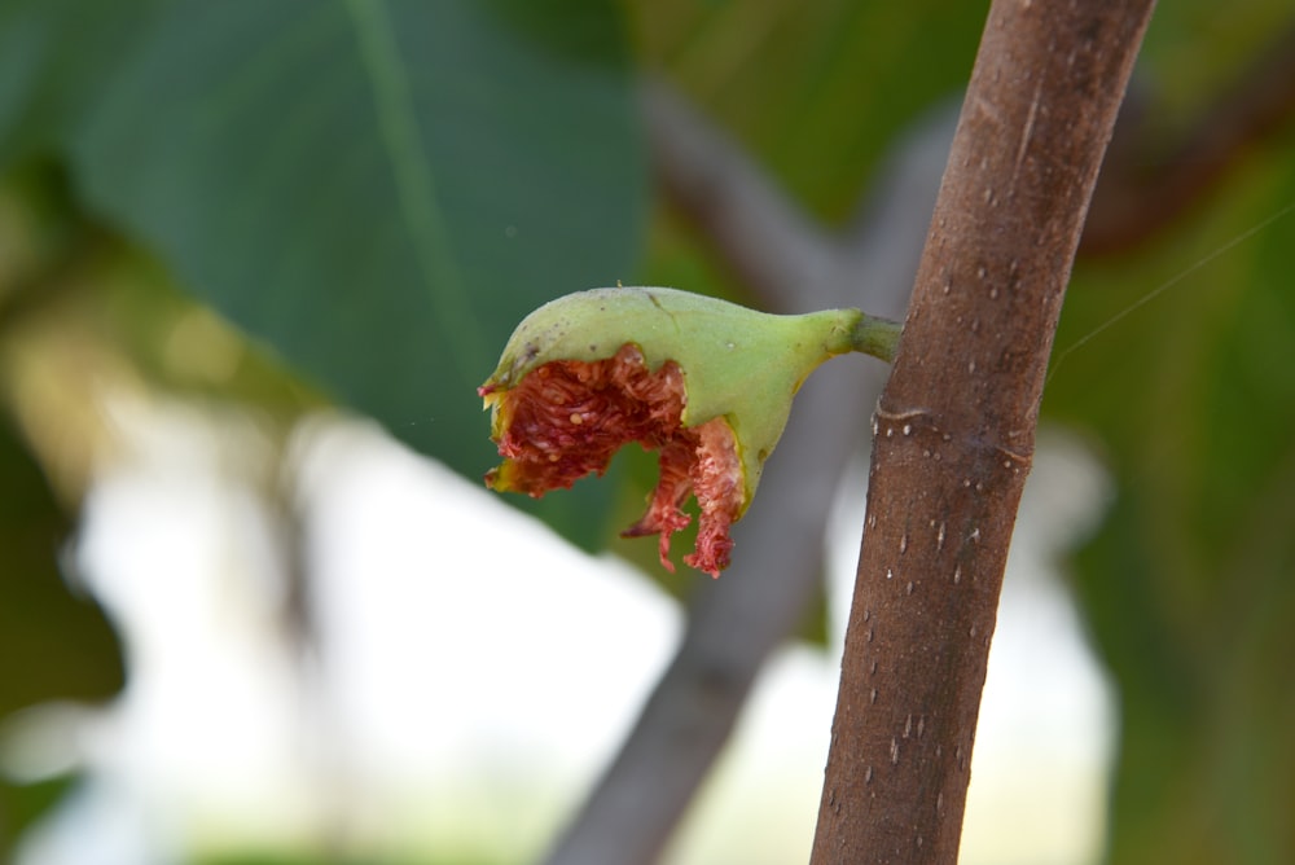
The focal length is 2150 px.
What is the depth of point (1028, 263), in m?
0.261
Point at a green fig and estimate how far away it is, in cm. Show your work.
Location: (661, 396)
Edge pixels: (494, 420), (890, 358)
Span in the image = sqrt((890 - 494)**2 + (420 - 358)**2) = 401 px
Physical span ~ 5.3 cm
Depth = focal length * physical span / span in the image = 2150 * 5.3 / 401 = 28.4 cm
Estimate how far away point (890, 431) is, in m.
0.271
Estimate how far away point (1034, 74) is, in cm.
25.5
